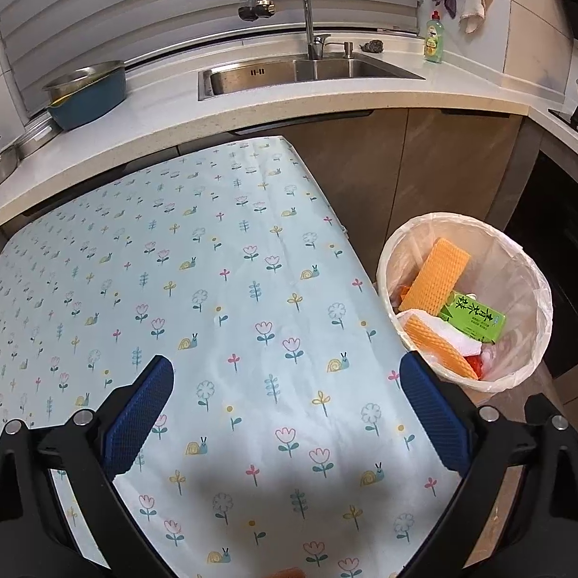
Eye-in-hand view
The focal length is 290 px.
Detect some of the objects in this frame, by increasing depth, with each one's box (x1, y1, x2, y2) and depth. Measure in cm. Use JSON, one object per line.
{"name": "green box", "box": [439, 291, 506, 343], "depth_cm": 34.3}
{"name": "orange sponge", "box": [404, 315, 479, 380], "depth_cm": 34.6}
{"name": "white trash bin", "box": [377, 212, 553, 394], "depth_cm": 34.7}
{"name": "orange sponge", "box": [399, 237, 470, 316], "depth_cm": 38.2}
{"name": "stainless steel sink", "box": [199, 54, 424, 100], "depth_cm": 80.2}

